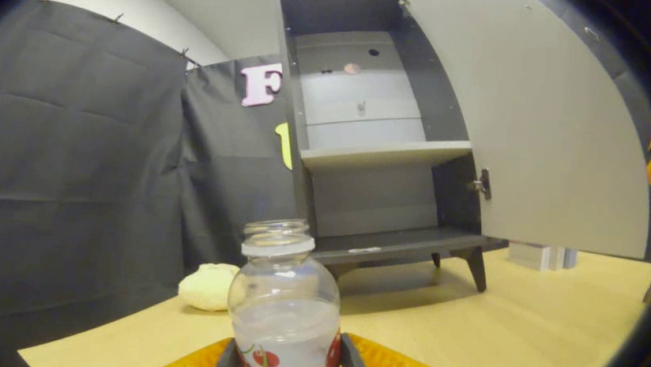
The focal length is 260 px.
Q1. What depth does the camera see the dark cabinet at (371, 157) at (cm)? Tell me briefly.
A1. Estimated at 50.8 cm.

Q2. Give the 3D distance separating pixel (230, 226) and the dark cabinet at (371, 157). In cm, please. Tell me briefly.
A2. Approximately 86.6 cm.

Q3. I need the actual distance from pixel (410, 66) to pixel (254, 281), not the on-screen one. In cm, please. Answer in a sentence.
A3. The distance is about 87.6 cm.

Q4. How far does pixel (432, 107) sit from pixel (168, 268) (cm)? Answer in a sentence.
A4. They're about 124.1 cm apart.

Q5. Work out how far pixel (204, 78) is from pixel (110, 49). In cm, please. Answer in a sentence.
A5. The distance is about 63.6 cm.

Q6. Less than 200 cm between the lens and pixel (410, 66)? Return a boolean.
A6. True

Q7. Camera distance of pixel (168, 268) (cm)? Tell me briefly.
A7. Estimated at 90.9 cm.

